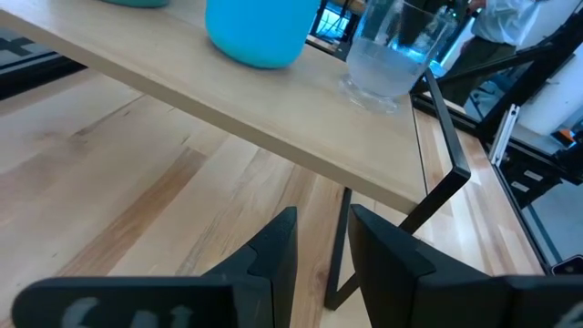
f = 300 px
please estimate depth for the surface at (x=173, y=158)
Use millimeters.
Roughly 339 millimetres from the viewpoint.
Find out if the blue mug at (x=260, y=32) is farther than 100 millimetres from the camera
Yes
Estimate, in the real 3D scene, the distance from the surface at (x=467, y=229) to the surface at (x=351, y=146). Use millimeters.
It's about 343 millimetres.
